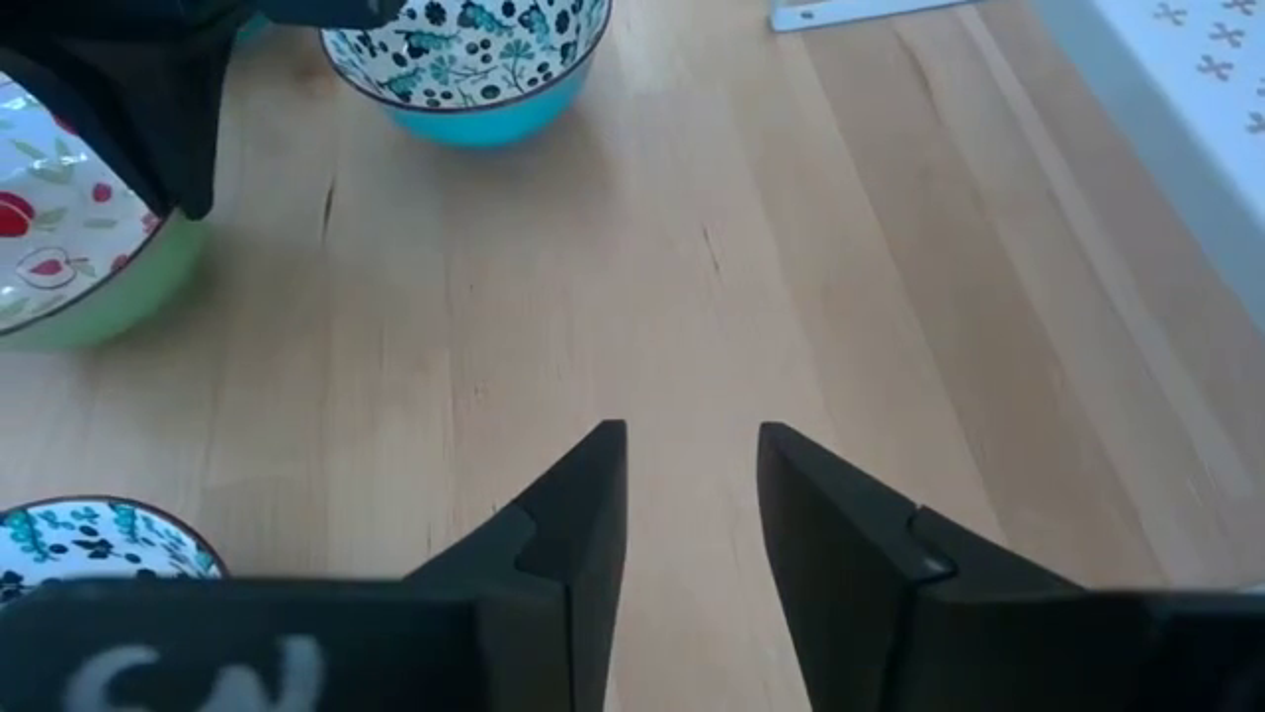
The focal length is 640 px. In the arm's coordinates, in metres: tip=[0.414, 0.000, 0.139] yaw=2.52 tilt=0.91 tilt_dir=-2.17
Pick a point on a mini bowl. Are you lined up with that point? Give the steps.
Mini bowl: pixel (72, 536)
Going straight down, the gripper lands at: (669, 609)
Offset right in the picture ≈ -0.173 m
Offset up in the picture ≈ 0.010 m
Picture right, in the arm's axes = (cos(yaw), sin(yaw)) = (cos(2.52), sin(2.52)) = (-0.813, 0.582)
Picture up, in the arm's axes = (-sin(yaw), cos(yaw)) = (-0.582, -0.813)
Move = offset right × picture right + offset up × picture up = -0.173 × (-0.813, 0.582) + 0.010 × (-0.582, -0.813) = (0.135, -0.109) m
Goal = tip + move = (0.414, 0.000) + (0.135, -0.109) = (0.549, -0.109) m
Length of the move = √(0.135² + (-0.109)²) = 0.174 m
Lined up (within 0.02 m)? 0.174 ≥ 0.02, so no
